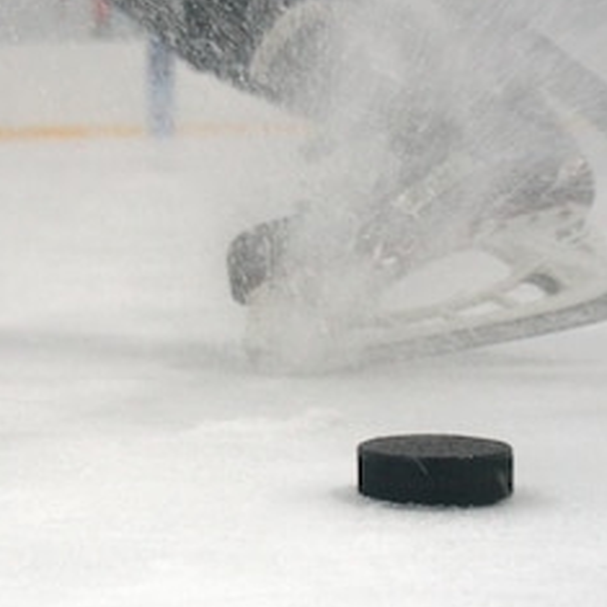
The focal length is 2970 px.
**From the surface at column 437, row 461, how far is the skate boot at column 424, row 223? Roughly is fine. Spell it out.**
forty-three centimetres

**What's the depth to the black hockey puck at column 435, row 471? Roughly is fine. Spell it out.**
one hundred fifty-six centimetres

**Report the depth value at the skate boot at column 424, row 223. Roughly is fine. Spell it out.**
one hundred ninety-six centimetres

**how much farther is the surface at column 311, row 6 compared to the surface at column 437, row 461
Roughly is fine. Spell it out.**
forty-four centimetres

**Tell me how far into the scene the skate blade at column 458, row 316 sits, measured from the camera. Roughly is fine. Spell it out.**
two hundred centimetres

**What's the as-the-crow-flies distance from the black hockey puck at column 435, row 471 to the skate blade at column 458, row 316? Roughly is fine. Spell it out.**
forty-five centimetres

